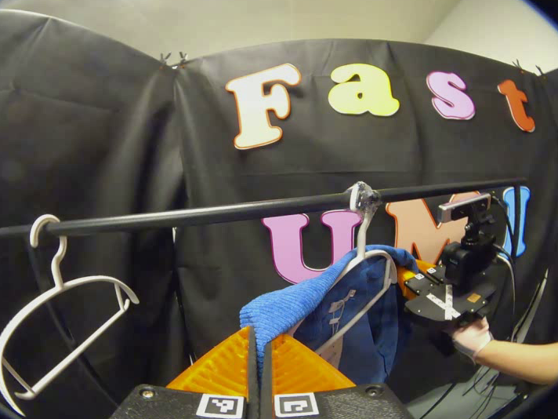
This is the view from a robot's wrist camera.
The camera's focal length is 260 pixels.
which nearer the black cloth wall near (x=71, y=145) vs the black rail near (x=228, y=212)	The black rail.
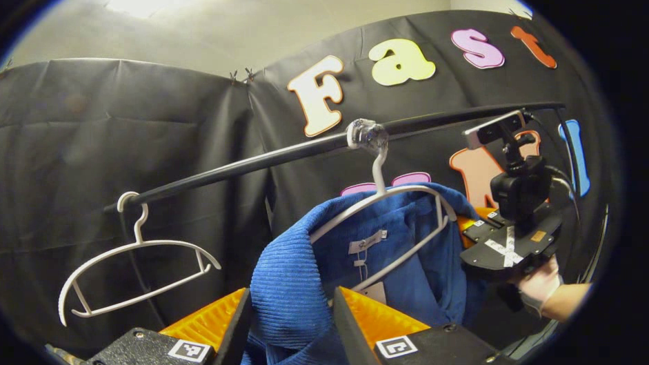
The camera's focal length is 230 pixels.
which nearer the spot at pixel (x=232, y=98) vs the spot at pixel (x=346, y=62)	The spot at pixel (x=346, y=62).
